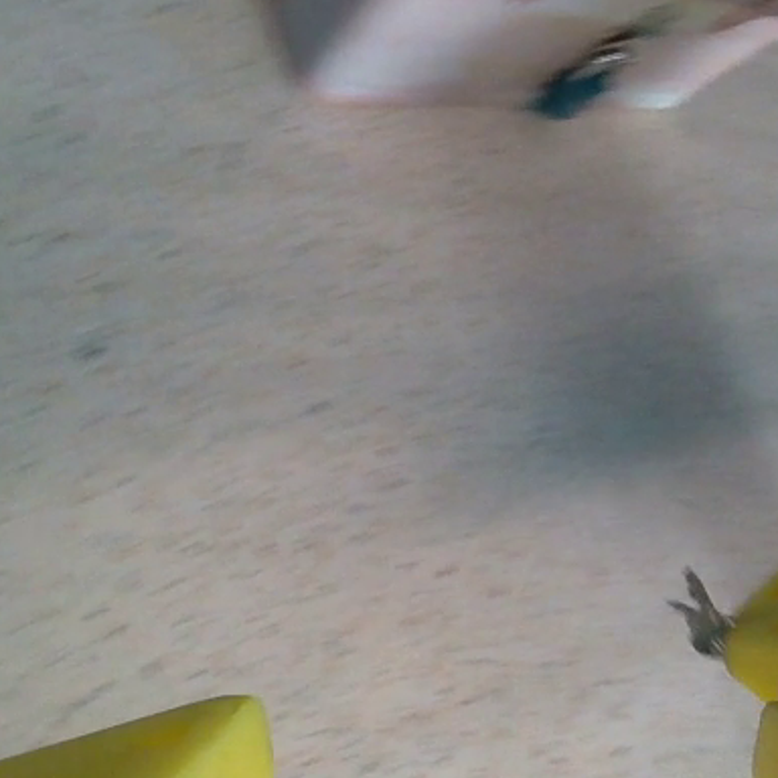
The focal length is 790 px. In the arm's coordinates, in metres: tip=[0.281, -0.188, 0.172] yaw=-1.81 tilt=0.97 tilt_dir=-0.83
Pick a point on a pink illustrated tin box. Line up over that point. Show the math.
Pink illustrated tin box: pixel (442, 33)
Where the gripper would land: (141, 698)
Offset right in the image: about 0.057 m
Offset up in the image: about 0.220 m
Image right, in the arm's axes = (cos(yaw), sin(yaw)) = (cos(-1.81), sin(-1.81)) = (-0.237, -0.972)
Image up, in the arm's axes = (-sin(yaw), cos(yaw)) = (0.972, -0.237)
Move = offset right * image right + offset up * image up = 0.057 * (-0.237, -0.972) + 0.220 * (0.972, -0.237) = (0.200, -0.108) m
Goal = tip + move = (0.281, -0.188) + (0.200, -0.108) = (0.481, -0.296) m
Distance to move = sqrt(0.200^2 + (-0.108)^2) = 0.227 m
Lined up before the move (within 0.02 m)? 0.227 >= 0.02, so no
